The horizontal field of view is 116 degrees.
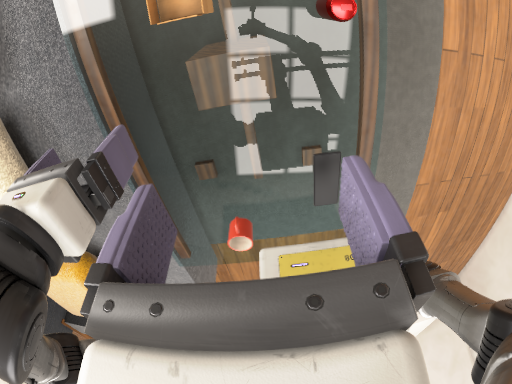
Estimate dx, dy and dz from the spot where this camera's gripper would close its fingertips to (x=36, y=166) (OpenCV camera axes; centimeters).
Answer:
(-22.1, -2.9, 5.8)

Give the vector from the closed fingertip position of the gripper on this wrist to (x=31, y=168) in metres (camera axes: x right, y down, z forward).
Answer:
(-0.225, -0.027, 0.054)

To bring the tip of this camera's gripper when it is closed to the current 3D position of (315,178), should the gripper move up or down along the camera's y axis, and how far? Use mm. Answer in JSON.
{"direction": "up", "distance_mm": 47}

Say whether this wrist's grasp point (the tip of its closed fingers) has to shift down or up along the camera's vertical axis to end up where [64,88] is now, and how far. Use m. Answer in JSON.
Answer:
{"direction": "up", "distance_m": 0.331}

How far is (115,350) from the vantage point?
0.173ft

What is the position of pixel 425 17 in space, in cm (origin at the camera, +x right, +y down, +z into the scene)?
(77.6, -79.9, 78.2)

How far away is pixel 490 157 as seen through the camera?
1293 mm

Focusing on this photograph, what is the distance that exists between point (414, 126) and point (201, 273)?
4.889 ft

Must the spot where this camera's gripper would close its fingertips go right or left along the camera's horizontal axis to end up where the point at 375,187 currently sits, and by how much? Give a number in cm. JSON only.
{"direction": "right", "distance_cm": 5.1}

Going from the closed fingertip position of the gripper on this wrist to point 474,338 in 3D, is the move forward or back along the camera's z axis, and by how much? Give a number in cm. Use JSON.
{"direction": "forward", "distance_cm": 6.8}

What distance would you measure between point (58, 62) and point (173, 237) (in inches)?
31.61

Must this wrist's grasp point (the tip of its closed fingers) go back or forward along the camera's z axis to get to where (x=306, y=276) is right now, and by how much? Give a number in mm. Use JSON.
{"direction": "back", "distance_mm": 67}

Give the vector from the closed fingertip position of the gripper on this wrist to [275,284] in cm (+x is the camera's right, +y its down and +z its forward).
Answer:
(0.8, 2.1, -6.7)

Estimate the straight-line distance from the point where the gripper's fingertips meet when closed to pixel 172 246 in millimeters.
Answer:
52

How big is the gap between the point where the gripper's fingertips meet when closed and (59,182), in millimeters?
129

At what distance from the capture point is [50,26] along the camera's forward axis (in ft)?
1.499

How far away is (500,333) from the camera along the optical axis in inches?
5.43

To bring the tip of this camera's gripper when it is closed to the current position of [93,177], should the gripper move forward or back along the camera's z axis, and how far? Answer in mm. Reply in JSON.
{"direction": "forward", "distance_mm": 24}

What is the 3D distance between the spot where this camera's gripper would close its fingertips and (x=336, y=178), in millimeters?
722

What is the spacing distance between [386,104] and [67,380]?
1.463m
